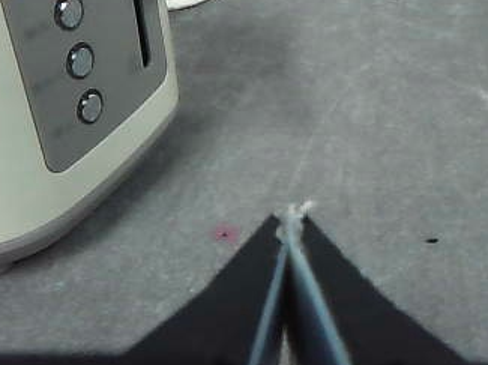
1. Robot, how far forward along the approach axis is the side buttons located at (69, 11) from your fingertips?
Still 12 centimeters.
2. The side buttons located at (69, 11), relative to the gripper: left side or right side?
I'm going with left.
